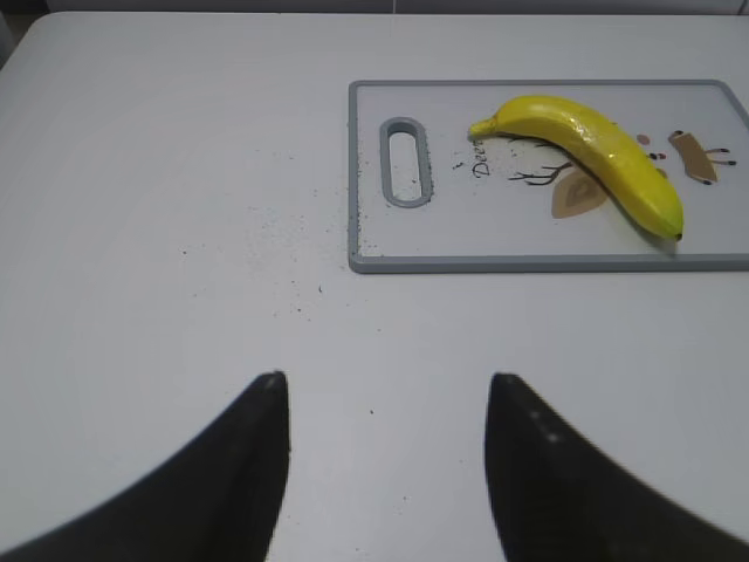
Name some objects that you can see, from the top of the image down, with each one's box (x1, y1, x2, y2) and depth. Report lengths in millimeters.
- gray cutting board: [349, 81, 749, 273], 453 mm
- yellow banana: [470, 96, 683, 240], 445 mm

